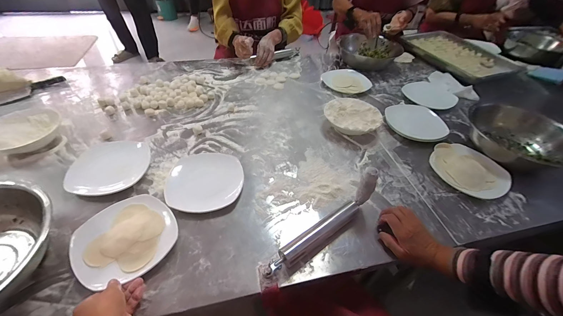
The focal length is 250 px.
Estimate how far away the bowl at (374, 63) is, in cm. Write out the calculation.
Edge pixels: (337, 42), (404, 51)
Actual size ≈ 32.0 cm
Apparent size = √((404 − 337)² + (51 − 42)²) = 68 px
Depth = focal length × actual size / apparent size = 250 × 32.0 / 68 = 117.6 cm
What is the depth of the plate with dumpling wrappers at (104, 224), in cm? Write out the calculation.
Edge pixels: (72, 270), (173, 212)
Actual size ≈ 23.1 cm
Apparent size = √((173 − 72)² + (270 − 212)²) = 116 px
Depth = focal length × actual size / apparent size = 250 × 23.1 / 116 = 49.8 cm
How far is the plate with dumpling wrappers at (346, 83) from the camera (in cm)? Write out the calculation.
Edge pixels: (322, 81), (371, 81)
Actual size ≈ 19.6 cm
Apparent size = 371 − 322 = 49 px
Depth = focal length × actual size / apparent size = 250 × 19.6 / 49 = 100.0 cm
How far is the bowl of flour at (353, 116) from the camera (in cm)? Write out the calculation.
Edge pixels: (325, 116), (382, 116)
Actual size ≈ 18.4 cm
Apparent size = 382 − 325 = 57 px
Depth = focal length × actual size / apparent size = 250 × 18.4 / 57 = 80.7 cm
